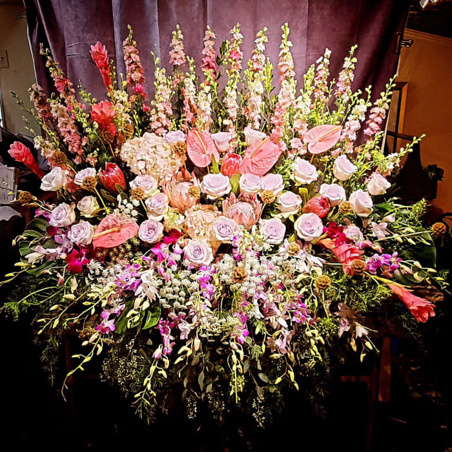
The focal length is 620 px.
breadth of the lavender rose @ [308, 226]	0.2 ft
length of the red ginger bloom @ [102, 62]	0.4 ft
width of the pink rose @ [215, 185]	0.2 ft
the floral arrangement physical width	3.3 ft
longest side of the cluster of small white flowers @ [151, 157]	0.5 ft
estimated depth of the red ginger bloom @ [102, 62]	5.1 ft
